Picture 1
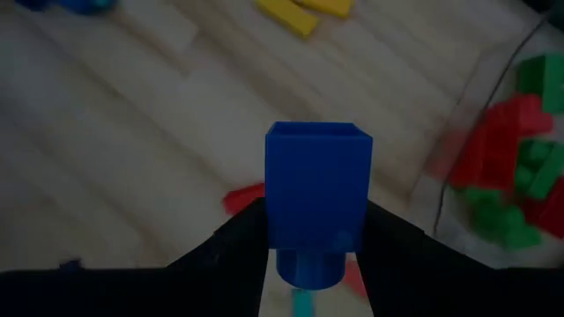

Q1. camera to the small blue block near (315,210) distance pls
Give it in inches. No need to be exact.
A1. 4 in

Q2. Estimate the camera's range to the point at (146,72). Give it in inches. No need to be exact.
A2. 15 in

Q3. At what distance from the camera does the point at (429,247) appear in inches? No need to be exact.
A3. 3 in

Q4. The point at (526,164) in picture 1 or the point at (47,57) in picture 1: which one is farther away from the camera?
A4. the point at (47,57) in picture 1

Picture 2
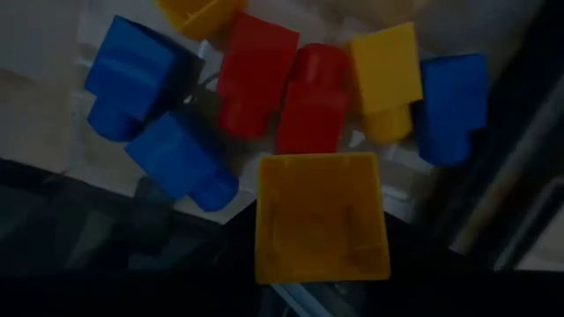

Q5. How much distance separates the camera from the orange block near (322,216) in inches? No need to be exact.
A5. 3 in

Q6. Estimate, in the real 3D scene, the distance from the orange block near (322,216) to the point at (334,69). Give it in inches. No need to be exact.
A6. 4 in

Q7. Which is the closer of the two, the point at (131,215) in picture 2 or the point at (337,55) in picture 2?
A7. the point at (337,55) in picture 2

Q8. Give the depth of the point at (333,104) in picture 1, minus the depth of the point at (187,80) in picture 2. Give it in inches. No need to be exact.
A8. 7 in

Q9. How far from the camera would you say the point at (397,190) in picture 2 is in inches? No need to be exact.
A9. 8 in

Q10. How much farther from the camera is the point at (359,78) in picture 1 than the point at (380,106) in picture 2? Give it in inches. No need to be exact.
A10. 8 in

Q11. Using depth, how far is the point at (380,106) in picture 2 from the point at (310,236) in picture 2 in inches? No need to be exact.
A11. 4 in

